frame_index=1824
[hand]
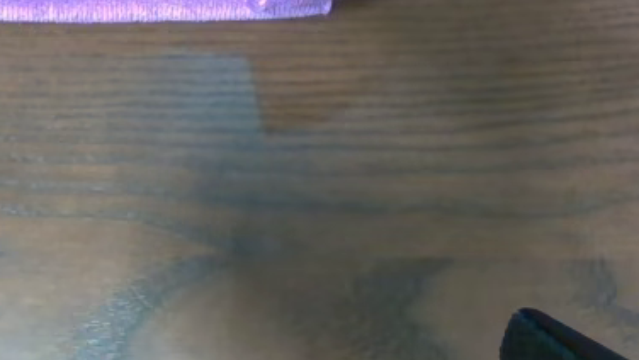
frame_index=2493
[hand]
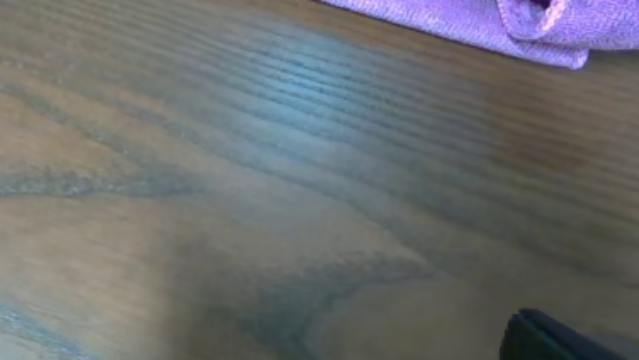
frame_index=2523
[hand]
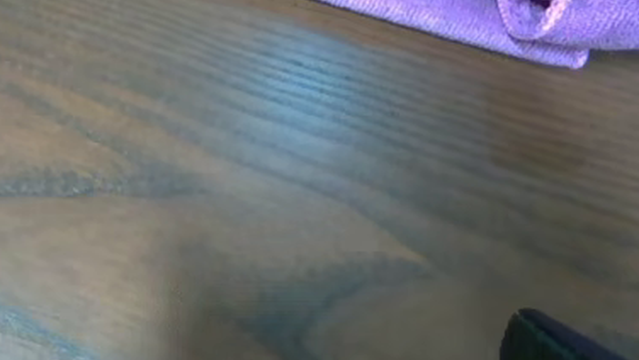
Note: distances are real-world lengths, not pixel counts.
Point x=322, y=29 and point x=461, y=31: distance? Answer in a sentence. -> They're about 5.3 centimetres apart.
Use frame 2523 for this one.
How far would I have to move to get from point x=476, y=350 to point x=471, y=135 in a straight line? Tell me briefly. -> ~7.4 centimetres
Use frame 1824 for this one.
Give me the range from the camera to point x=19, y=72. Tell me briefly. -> Estimated at 19.5 centimetres.
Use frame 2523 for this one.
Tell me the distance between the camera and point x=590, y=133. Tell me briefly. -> 21.9 centimetres.
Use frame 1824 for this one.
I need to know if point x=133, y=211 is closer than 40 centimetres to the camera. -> yep
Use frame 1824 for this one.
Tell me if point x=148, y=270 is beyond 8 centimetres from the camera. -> yep
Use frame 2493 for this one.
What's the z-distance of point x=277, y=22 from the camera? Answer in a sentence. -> I'd say 21.2 centimetres.
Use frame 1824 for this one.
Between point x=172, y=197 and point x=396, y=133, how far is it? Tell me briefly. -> Approximately 8.6 centimetres.
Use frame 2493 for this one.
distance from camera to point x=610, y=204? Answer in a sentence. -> I'd say 20.9 centimetres.
